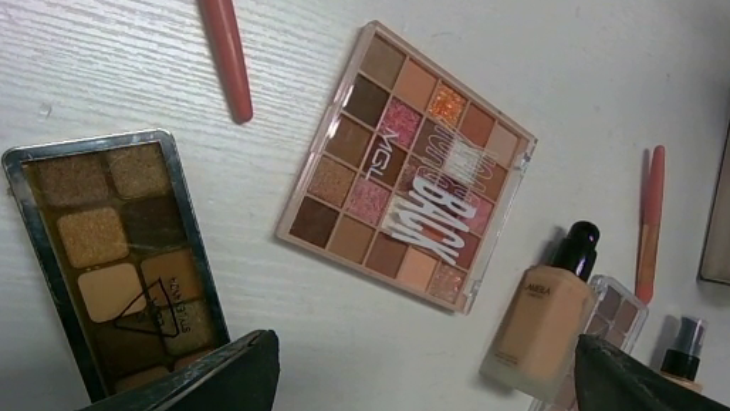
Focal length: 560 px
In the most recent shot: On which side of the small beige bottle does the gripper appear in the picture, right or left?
left

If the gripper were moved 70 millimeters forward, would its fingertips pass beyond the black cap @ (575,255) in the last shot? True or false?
false

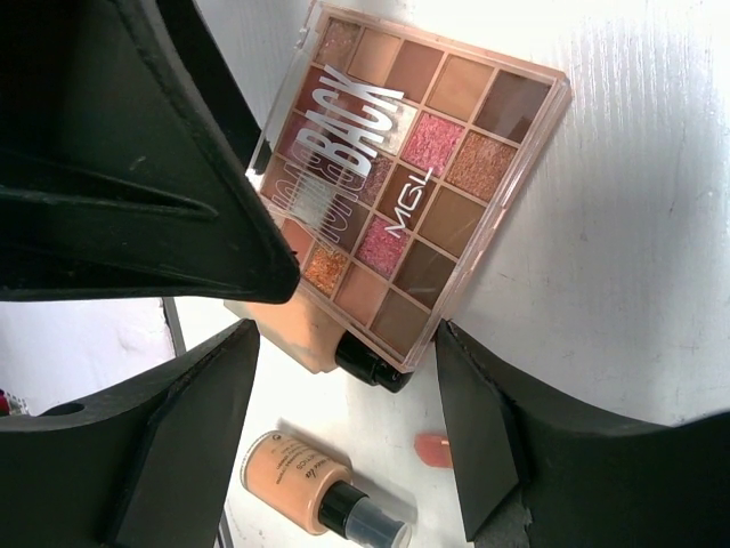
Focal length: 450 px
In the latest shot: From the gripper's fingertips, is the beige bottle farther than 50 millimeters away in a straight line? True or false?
true

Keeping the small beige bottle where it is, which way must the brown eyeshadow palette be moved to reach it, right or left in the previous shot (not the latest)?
right

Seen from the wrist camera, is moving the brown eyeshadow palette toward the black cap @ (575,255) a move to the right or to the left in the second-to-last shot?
right

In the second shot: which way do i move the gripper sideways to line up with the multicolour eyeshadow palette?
right

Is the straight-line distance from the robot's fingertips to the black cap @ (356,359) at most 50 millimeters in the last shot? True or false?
true

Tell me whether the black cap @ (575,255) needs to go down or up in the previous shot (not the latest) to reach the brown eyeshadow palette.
up

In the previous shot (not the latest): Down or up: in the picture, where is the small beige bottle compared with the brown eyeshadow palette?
down

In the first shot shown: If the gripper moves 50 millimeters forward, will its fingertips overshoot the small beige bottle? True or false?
false

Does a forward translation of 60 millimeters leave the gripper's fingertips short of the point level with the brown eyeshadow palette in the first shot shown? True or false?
true

